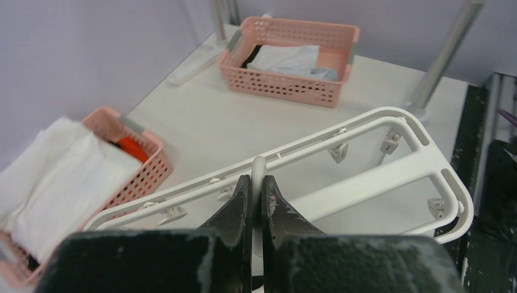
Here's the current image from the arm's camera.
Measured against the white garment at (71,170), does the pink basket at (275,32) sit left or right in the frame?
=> Right
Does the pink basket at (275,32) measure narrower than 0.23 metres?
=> No
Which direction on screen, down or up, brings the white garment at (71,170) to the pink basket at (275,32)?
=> Up
